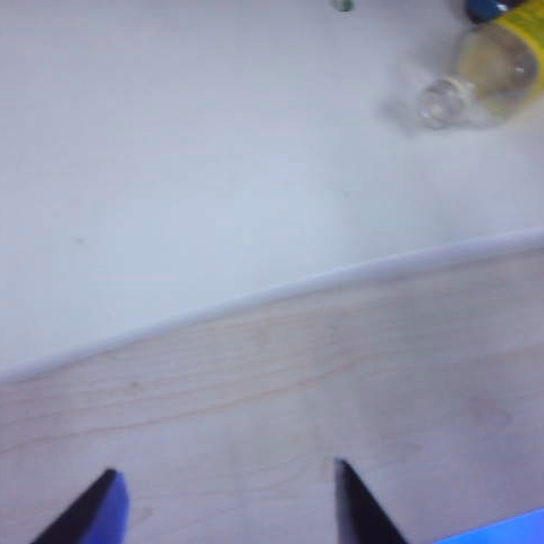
Identify whether the bottle near x=510, y=57 is left or right of the gripper in the image.
I'm going with right.
Along the gripper's pointing direction, would the bottle near x=510, y=57 lie beyond a 700 millimeters advance?
nope
